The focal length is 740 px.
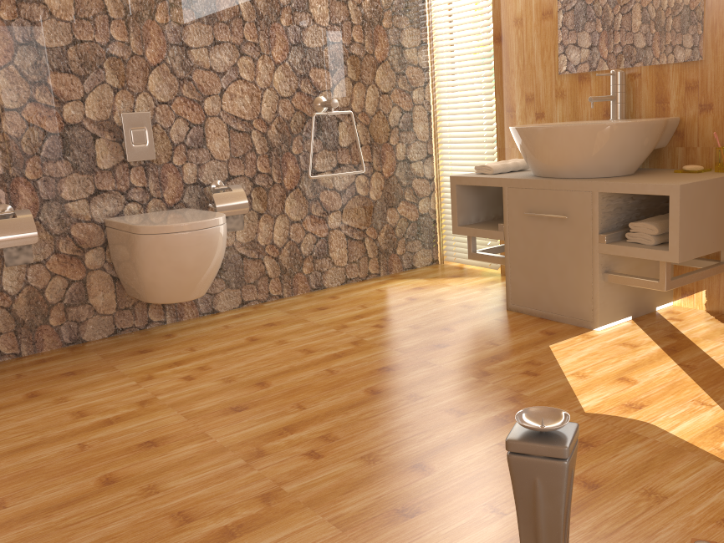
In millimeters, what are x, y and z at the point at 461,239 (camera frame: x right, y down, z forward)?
(554, -178, 4092)

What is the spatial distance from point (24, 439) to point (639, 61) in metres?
2.64

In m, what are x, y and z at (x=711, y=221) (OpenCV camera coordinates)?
(1.23, -0.17, 2.56)

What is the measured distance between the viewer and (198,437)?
212 cm

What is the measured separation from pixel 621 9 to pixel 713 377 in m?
1.60

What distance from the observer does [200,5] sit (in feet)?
10.6

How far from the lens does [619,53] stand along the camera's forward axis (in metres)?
3.07

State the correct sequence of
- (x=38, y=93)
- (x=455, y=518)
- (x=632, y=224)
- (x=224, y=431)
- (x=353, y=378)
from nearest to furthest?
(x=455, y=518) < (x=224, y=431) < (x=353, y=378) < (x=632, y=224) < (x=38, y=93)

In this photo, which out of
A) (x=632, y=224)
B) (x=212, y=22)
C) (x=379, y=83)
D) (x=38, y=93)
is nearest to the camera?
(x=632, y=224)

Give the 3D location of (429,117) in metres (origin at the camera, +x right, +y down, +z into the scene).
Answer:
(0.37, -0.84, 4.04)

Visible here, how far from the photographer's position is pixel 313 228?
370 cm

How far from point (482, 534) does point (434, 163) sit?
283 cm

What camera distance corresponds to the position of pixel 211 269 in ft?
9.71

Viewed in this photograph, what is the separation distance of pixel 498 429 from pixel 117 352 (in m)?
1.67

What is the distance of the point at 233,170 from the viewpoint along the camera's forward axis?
11.2 feet

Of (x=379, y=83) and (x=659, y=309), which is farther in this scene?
(x=379, y=83)

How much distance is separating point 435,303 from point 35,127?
5.93 feet

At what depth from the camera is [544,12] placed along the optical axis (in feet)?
11.0

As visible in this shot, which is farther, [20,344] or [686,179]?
[20,344]

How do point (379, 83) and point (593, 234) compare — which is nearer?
point (593, 234)

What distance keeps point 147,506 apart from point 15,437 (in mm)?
703

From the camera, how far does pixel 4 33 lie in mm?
2816

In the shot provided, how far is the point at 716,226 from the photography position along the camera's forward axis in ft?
8.47
